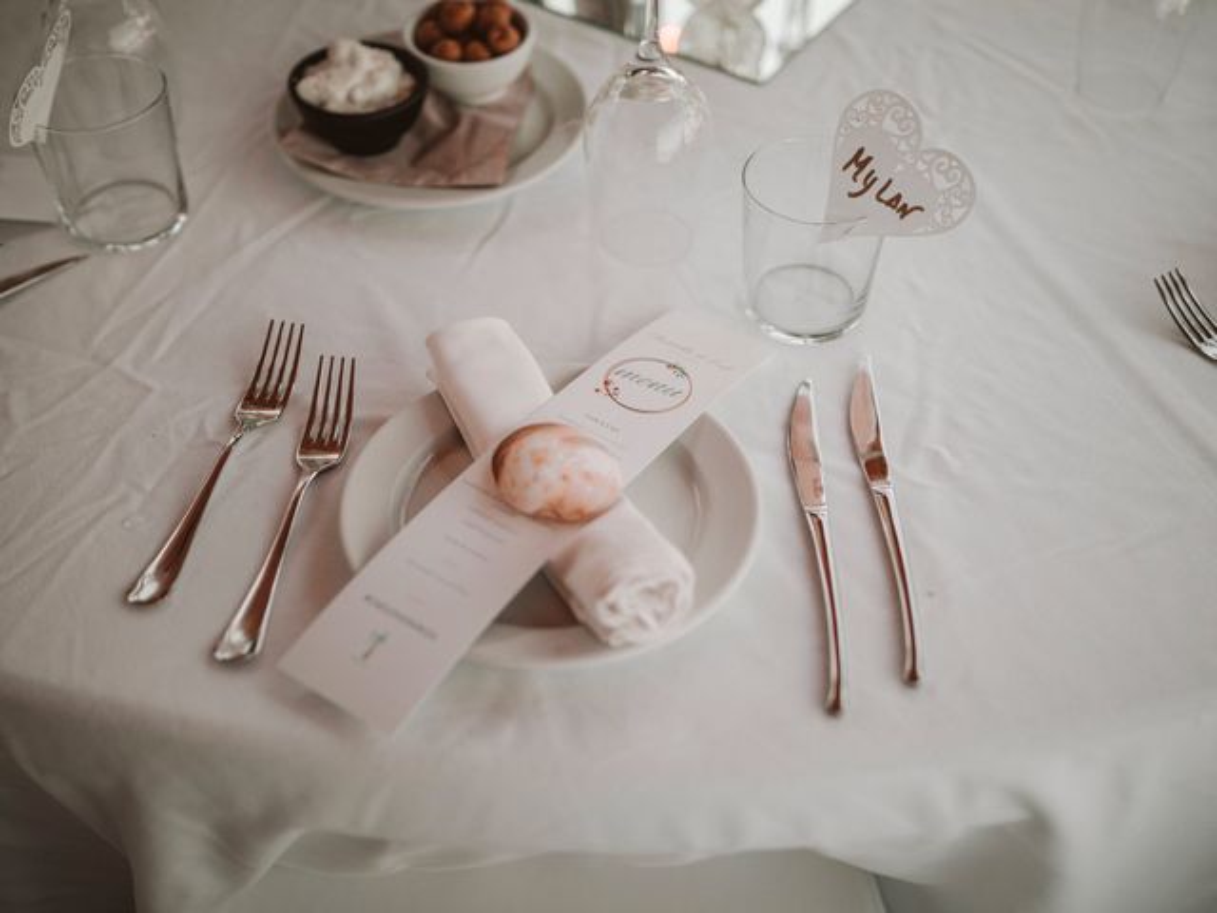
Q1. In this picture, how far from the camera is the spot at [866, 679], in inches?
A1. Approximately 24.5 inches

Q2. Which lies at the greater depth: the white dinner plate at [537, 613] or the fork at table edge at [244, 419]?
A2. The fork at table edge

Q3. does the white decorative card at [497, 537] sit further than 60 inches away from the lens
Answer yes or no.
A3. No

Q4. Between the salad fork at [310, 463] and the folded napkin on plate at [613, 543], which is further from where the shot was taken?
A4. The salad fork

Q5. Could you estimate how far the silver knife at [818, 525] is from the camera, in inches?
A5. Approximately 26.9 inches

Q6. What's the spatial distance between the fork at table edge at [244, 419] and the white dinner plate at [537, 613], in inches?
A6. Approximately 8.1 inches

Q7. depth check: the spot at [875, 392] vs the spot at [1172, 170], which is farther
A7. The spot at [1172, 170]

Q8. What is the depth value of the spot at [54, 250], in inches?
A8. Approximately 32.7 inches

